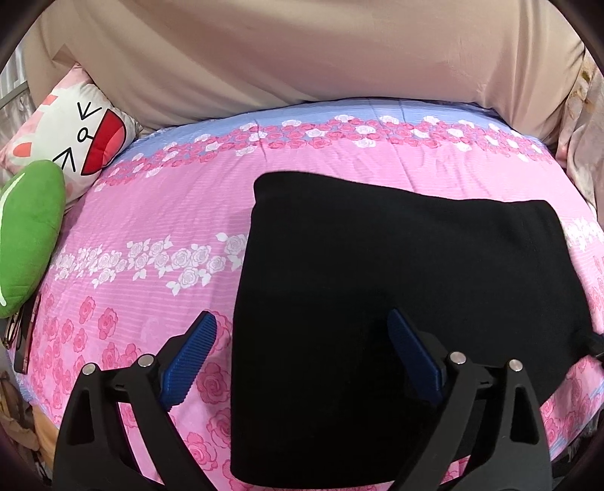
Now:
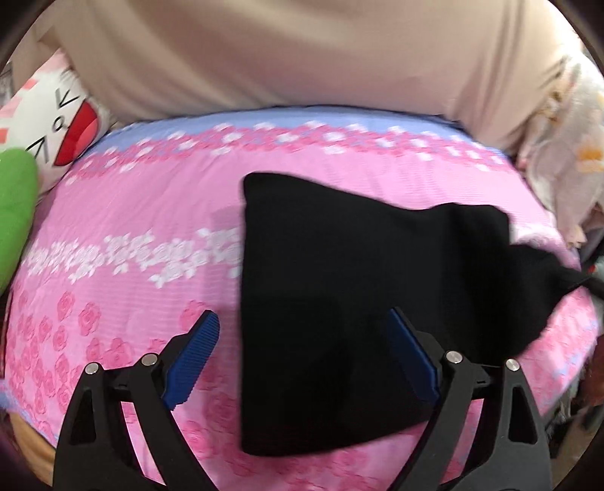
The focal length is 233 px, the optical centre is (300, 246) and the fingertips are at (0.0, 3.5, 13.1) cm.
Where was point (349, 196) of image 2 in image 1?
[379, 192]
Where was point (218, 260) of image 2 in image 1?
[235, 267]
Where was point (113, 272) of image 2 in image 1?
[133, 278]
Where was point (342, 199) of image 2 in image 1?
[369, 196]
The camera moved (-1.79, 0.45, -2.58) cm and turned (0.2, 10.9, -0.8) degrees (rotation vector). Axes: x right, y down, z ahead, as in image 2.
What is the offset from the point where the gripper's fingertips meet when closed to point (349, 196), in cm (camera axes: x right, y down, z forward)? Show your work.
Match in image 1: (379, 192)
Lens distortion: too large to triangulate
Estimated depth ≈ 25.3 cm
Right of the camera = (x - centre x) × depth / focal length = (349 - 300) × 25.3 / 233 = 5.3 cm
Down from the camera = (y - centre y) × depth / focal length = (196 - 246) × 25.3 / 233 = -5.4 cm
Offset = (right, down, depth) - fingertips = (5.3, -5.4, 25.3) - (0.0, 3.5, 13.1) = (5.3, -8.9, 12.2) cm
Between the fingers? no
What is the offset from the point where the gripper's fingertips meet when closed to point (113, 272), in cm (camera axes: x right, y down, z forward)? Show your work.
Match in image 1: (133, 278)
Lens distortion: too large to triangulate
Estimated depth ≈ 20.4 cm
Right of the camera ≈ -21.7 cm
Down from the camera ≈ 3.1 cm
Offset = (right, down, depth) - fingertips = (-21.7, 3.1, 20.4) - (0.0, 3.5, 13.1) = (-21.7, -0.4, 7.3) cm
Between the fingers? no
